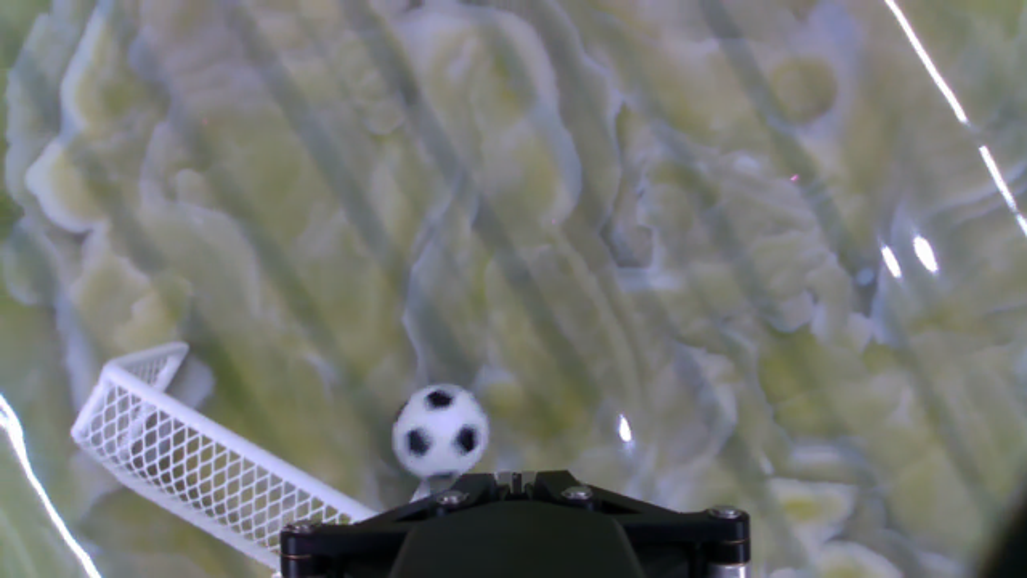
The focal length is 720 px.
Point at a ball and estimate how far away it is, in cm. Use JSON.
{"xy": [440, 427], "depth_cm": 26.8}
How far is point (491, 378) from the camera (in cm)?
29.5
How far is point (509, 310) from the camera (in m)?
0.29
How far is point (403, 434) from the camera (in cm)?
27.5
